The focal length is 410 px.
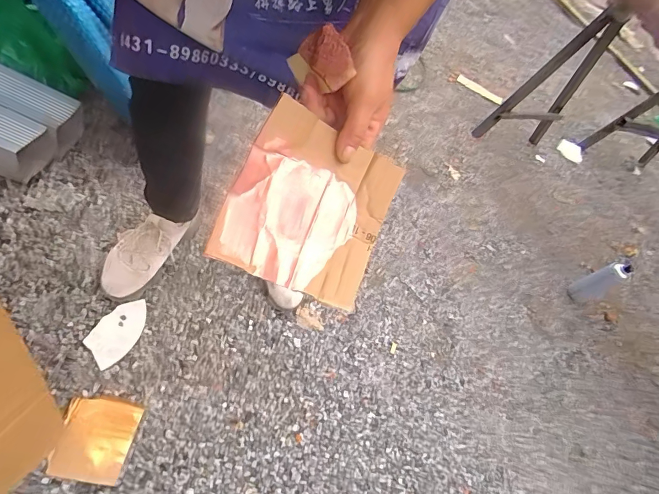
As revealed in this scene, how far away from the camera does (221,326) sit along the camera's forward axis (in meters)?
0.85

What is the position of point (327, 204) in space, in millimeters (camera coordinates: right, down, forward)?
(-1, -41, 392)

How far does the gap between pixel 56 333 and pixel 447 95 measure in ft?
5.01

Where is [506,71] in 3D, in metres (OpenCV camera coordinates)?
(0.850, -0.839, 1.949)

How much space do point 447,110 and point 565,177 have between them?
513 mm

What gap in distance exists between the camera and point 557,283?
121.1cm

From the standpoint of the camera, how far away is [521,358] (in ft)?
3.44

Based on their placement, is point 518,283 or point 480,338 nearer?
point 480,338

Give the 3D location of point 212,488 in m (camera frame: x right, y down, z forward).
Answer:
(-0.200, 0.416, 0.693)

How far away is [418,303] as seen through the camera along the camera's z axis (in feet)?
3.41

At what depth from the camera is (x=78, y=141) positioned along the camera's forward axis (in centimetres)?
96.8

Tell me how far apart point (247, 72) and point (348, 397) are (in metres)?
0.65

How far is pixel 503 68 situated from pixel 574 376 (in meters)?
1.50

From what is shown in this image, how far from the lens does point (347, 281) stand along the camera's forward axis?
0.39 metres

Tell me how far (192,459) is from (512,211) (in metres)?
1.16

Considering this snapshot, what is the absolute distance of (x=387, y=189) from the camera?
0.41 meters

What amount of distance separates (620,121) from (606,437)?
3.853 feet

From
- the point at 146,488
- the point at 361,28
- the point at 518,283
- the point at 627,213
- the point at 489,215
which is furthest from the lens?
the point at 627,213

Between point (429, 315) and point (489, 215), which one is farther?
point (489, 215)

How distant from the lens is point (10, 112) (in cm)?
77.3

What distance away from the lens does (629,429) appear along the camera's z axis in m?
1.02

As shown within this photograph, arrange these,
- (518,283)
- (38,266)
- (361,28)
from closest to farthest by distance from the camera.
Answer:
(361,28)
(38,266)
(518,283)

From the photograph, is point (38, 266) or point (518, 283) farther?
point (518, 283)
